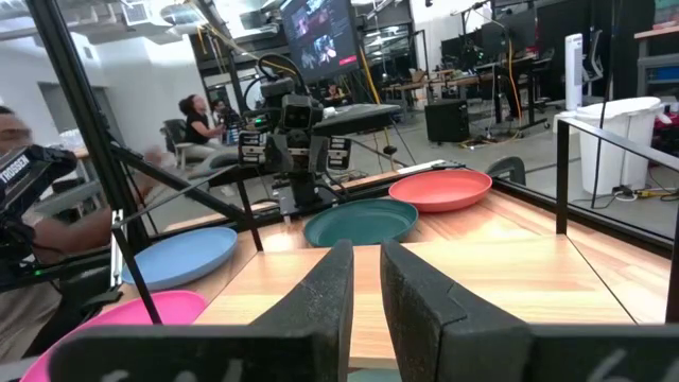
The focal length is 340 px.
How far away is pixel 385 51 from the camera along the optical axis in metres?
4.566

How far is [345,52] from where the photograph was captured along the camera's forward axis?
1140mm

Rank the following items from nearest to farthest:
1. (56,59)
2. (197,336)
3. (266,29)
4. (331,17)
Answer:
(197,336) → (56,59) → (331,17) → (266,29)

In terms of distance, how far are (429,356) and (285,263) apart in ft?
1.347

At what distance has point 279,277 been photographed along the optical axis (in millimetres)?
430

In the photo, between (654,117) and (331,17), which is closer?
(331,17)

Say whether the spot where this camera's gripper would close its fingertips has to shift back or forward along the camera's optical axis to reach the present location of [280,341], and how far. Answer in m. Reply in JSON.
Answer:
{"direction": "back", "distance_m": 0.075}

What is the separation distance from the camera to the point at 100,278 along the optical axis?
646 millimetres

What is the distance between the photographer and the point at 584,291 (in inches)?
11.68

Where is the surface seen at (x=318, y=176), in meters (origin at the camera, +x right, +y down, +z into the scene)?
(-0.042, -0.037, 0.790)

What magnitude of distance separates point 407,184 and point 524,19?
3.879 metres

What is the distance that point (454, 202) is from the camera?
0.595 metres

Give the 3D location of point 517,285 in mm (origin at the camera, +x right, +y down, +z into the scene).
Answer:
(172, 89, 325)

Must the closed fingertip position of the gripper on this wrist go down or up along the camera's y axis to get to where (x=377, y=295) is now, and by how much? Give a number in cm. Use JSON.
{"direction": "down", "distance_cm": 8.8}

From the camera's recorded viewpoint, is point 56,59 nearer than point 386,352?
No

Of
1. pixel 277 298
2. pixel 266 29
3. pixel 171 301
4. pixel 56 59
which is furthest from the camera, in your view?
pixel 266 29

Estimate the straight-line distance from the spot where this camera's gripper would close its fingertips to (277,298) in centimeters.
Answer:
30.4

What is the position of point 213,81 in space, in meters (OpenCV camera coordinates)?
(-1.498, -1.357, 4.155)

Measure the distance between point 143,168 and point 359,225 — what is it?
0.430 meters

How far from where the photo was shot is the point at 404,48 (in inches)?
180.01

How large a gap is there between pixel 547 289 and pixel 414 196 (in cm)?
39.5

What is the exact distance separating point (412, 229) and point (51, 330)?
22.35 inches

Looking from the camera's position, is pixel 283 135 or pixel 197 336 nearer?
pixel 197 336

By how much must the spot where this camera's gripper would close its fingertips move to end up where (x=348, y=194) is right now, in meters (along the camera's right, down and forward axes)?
(0.015, -0.014, 0.652)

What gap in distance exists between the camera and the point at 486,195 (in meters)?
0.651

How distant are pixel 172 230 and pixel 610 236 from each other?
0.791 meters

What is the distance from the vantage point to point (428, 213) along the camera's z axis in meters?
0.621
